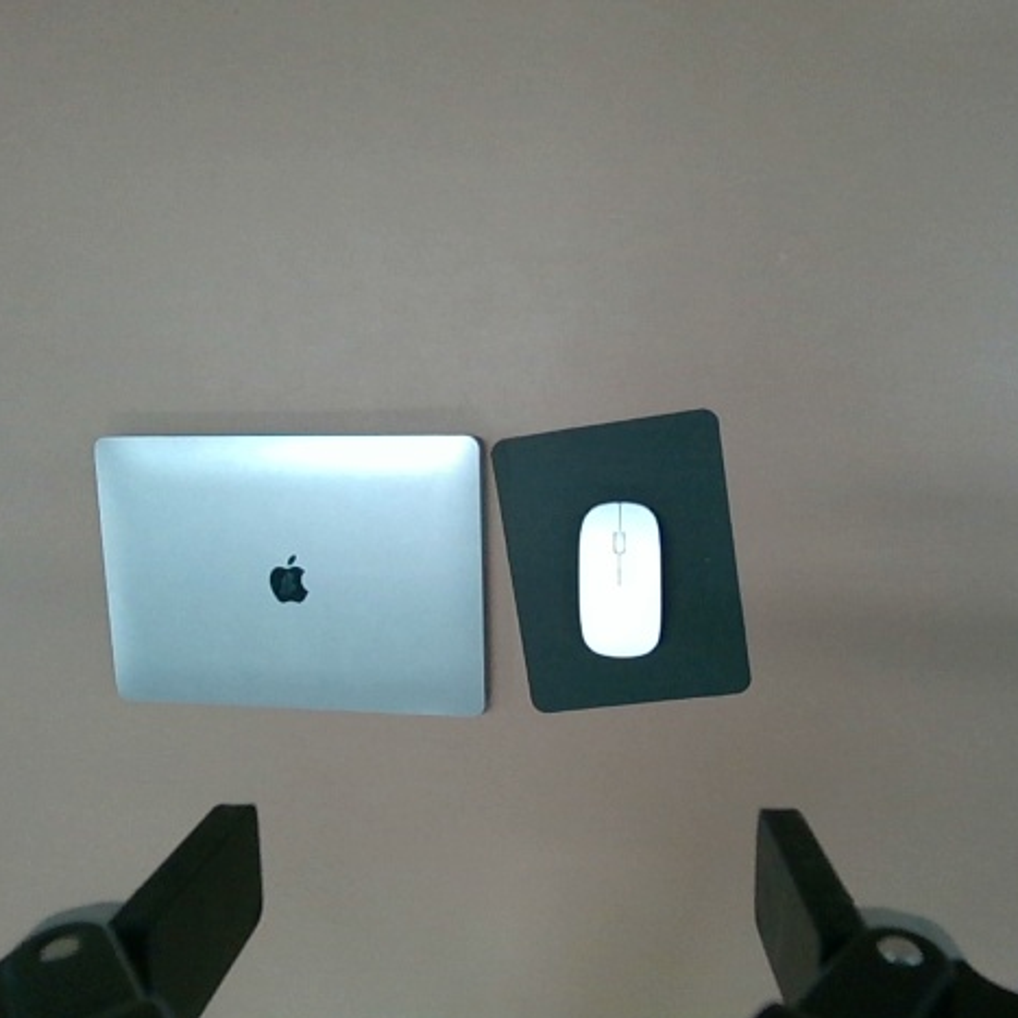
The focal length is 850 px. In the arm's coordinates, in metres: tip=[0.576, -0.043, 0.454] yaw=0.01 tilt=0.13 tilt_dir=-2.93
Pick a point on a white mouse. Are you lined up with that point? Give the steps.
White mouse: at (620, 539)
Going straight down, the gripper lands at: (624, 549)
Gap right in the picture: about -0.003 m
Gap up in the picture: about 0.007 m
Picture right, in the arm's axes = (cos(yaw), sin(yaw)) = (cos(0.01), sin(0.01)) = (1.000, 0.010)
Picture up, in the arm's axes = (-sin(yaw), cos(yaw)) = (-0.010, 1.000)
Move = gap right * picture right + gap up * picture up = -0.003 * (1.000, 0.010) + 0.007 * (-0.010, 1.000) = (-0.003, 0.007) m
Target = tip + move = (0.576, -0.043) + (-0.003, 0.007) = (0.573, -0.036) m
Length of the move = sqrt((-0.003)^2 + 0.007^2) = 0.008 m
Lined up (within 0.02 m)? 0.008 < 0.02, so yes
